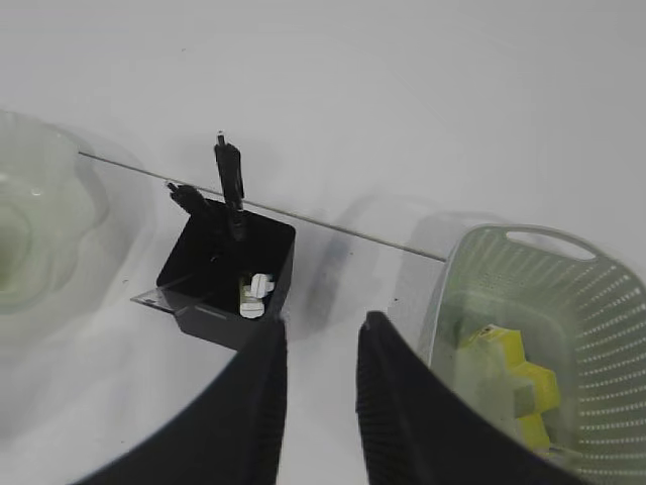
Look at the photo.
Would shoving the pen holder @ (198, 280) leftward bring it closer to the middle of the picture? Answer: no
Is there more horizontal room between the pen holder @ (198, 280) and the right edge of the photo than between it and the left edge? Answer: yes
